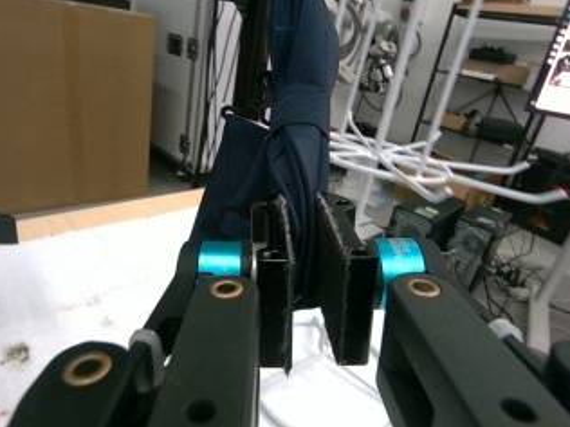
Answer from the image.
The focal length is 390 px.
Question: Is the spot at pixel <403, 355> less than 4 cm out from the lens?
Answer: No

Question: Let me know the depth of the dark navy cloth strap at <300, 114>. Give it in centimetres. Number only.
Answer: 12.3

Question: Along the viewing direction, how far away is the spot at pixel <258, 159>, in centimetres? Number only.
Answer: 13.4

